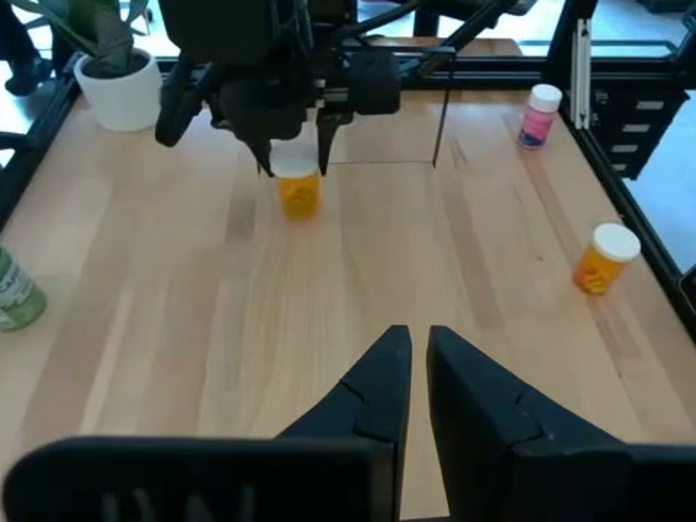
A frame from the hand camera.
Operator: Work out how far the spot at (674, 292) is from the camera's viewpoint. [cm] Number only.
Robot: 48.0
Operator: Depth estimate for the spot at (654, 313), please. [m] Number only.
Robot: 0.468
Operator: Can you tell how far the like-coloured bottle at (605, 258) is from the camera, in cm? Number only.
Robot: 44.2
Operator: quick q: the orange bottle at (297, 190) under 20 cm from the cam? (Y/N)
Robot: N
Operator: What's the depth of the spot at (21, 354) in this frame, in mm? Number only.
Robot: 436
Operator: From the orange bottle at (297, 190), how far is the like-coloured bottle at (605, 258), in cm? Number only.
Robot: 30.7
